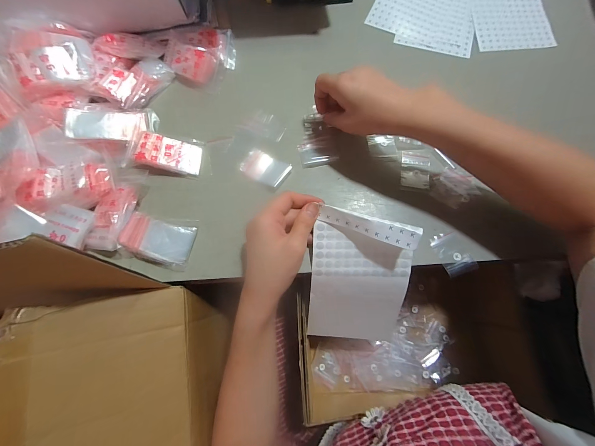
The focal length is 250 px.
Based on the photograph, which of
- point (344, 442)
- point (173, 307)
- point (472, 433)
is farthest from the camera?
point (173, 307)

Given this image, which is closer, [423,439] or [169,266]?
[423,439]

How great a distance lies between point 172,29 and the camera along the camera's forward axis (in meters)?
0.405

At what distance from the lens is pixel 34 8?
36.1 cm

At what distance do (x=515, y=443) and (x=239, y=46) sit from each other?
1.909 ft

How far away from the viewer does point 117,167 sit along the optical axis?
33.7 cm

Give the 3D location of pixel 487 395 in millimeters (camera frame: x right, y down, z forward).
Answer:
(186, 168, 247)

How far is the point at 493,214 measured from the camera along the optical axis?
14.85 inches

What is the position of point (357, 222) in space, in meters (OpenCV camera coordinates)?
(0.070, 0.000, 0.295)

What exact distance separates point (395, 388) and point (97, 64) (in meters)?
0.666

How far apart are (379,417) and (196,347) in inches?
9.30

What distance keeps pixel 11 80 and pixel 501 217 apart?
69.1cm

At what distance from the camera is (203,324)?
0.362 metres

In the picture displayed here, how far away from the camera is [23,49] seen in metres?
0.332

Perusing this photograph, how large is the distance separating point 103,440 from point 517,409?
0.403 m

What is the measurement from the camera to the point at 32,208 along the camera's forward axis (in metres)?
0.321

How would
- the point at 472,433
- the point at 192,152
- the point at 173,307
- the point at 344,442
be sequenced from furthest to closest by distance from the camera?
the point at 192,152 → the point at 173,307 → the point at 344,442 → the point at 472,433

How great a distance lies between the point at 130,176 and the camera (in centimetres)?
34.4

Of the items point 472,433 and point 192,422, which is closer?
point 472,433

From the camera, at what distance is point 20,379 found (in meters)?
0.244

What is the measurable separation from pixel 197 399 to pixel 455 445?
0.277 meters

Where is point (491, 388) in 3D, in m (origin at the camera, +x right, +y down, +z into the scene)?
(0.196, 0.168, 0.257)
